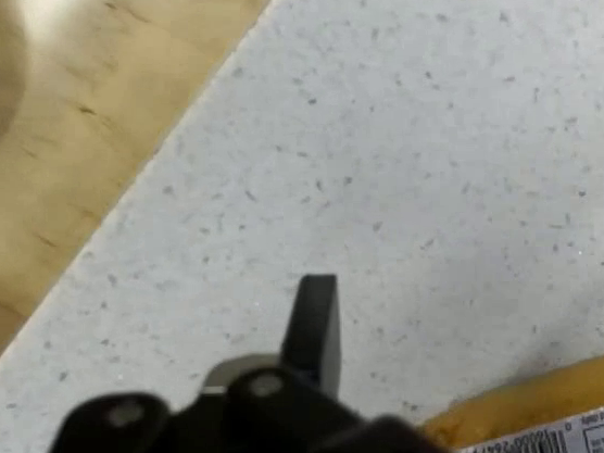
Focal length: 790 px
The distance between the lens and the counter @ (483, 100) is 8.7 inches.
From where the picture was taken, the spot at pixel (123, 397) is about 4.5 inches away.
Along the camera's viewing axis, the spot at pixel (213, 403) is 4.7 inches out.
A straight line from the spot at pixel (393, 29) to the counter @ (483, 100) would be 1.3 inches long.
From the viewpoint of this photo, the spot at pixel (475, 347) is 9.7 inches away.
